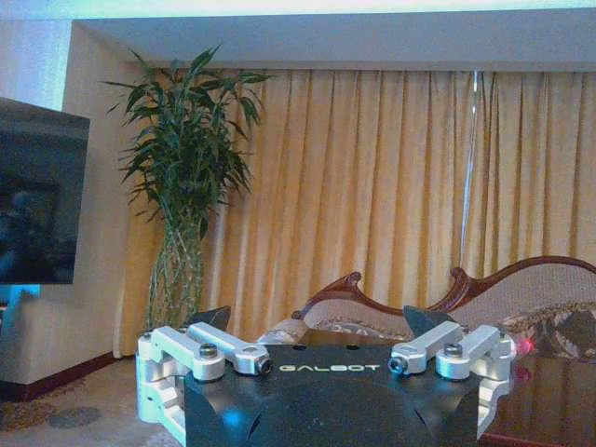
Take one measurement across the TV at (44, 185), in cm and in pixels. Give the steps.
Actual size ≈ 93.7 cm
Edge pixels: (44, 108), (44, 283)
Size in the image = 283 - 108 = 175 px
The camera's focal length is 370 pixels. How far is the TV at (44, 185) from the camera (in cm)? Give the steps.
Depth = focal length × actual size / size in the image = 370 × 93.7 / 175 = 198.1 cm
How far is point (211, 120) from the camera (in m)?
2.230
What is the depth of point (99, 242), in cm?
259.1
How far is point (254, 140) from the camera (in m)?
2.792
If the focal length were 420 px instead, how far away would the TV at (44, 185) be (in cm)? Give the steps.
Depth = focal length × actual size / size in the image = 420 × 93.7 / 175 = 224.9 cm
